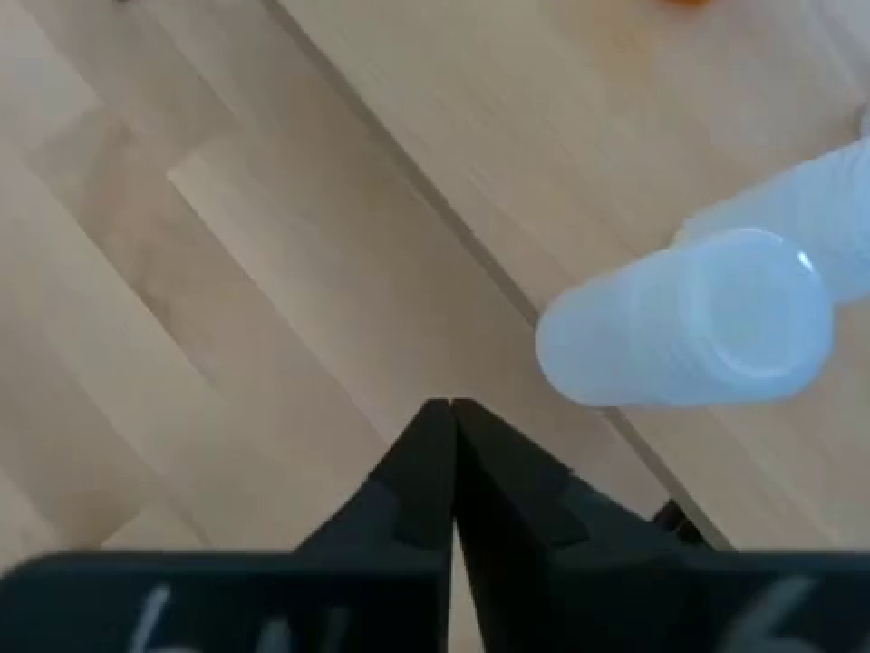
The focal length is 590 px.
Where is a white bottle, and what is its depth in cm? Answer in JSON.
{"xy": [700, 327], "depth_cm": 10.2}
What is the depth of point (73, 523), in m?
0.267
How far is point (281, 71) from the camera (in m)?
0.312
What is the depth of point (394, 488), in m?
0.070
